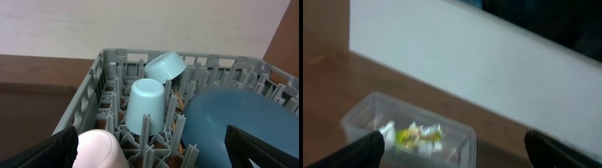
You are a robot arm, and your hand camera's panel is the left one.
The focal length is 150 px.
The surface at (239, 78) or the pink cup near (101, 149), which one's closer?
the pink cup near (101, 149)
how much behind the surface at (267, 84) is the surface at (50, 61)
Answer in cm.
12 cm
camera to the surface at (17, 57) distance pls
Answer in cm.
56 cm
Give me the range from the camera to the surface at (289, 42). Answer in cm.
53 cm
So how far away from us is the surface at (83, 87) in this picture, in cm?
26 cm
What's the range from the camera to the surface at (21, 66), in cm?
50 cm
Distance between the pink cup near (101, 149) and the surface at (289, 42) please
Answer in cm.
69 cm
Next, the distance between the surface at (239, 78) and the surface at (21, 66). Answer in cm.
73 cm
